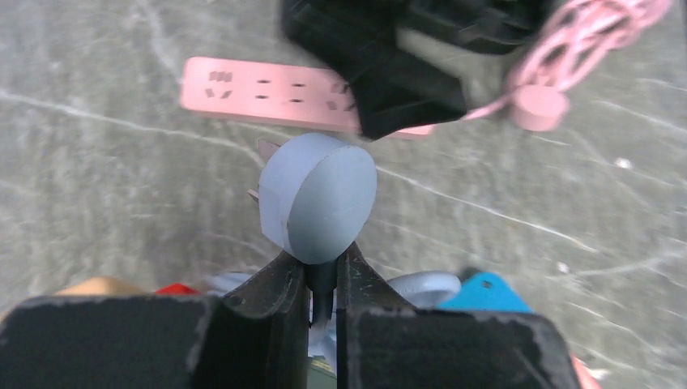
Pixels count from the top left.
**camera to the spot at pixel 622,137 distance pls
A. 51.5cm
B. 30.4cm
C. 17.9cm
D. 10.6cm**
B

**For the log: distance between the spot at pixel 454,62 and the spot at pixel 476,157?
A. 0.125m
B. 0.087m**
B

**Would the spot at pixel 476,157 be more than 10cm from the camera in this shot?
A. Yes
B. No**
A

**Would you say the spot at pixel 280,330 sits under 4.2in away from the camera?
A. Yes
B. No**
A

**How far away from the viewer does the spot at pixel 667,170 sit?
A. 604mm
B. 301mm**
B

